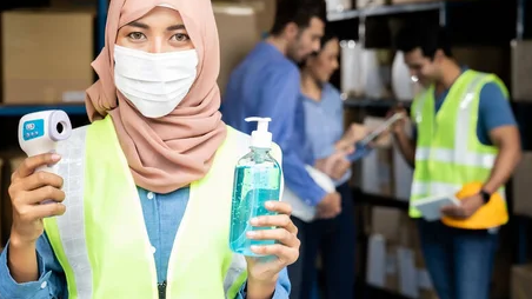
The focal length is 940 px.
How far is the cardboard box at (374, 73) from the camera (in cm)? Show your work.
Opposite edges: (376, 49), (376, 98)
Actual size ~ 30.8 cm
Apparent size = 98 - 49 = 49 px
Depth = focal length * actual size / apparent size = 940 * 30.8 / 49 = 590.9 cm
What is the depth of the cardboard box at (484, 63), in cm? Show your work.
Opposite edges: (453, 55), (509, 57)
Actual size ~ 31.8 cm
Apparent size = sqrt((509 - 453)**2 + (57 - 55)**2) = 56 px
Depth = focal length * actual size / apparent size = 940 * 31.8 / 56 = 533.8 cm
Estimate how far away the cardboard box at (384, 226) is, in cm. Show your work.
Opposite edges: (388, 207), (388, 241)
Actual size ~ 21.0 cm
Apparent size = 241 - 207 = 34 px
Depth = focal length * actual size / apparent size = 940 * 21.0 / 34 = 580.6 cm
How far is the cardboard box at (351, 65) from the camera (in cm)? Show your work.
Opposite edges: (351, 40), (351, 95)
Actual size ~ 36.0 cm
Apparent size = 95 - 40 = 55 px
Depth = focal length * actual size / apparent size = 940 * 36.0 / 55 = 615.3 cm
